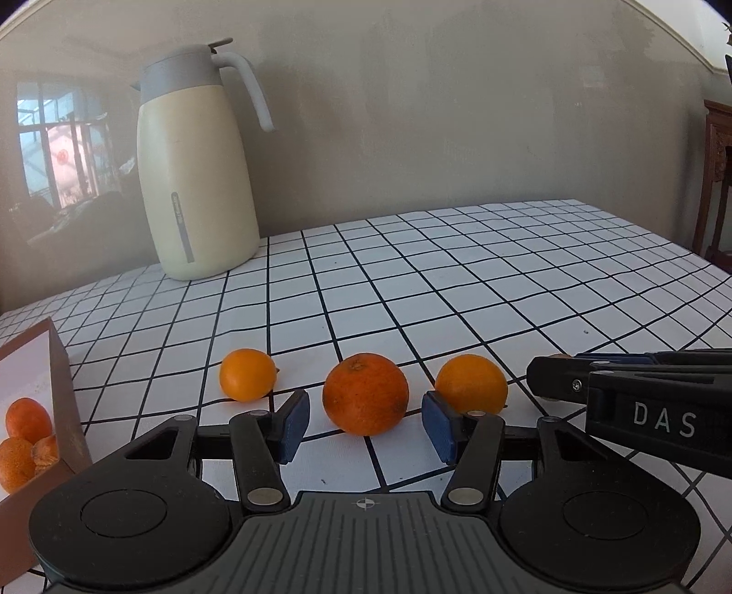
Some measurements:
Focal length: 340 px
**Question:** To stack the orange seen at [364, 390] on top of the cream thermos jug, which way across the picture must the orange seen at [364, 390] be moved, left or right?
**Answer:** left

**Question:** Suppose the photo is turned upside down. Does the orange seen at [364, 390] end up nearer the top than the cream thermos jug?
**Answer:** yes

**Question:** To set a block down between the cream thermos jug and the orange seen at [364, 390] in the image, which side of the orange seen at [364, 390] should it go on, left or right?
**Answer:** left

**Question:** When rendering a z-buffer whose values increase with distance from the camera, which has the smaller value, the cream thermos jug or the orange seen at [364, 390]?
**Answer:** the orange

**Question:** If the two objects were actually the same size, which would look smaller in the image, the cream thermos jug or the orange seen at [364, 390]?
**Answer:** the cream thermos jug

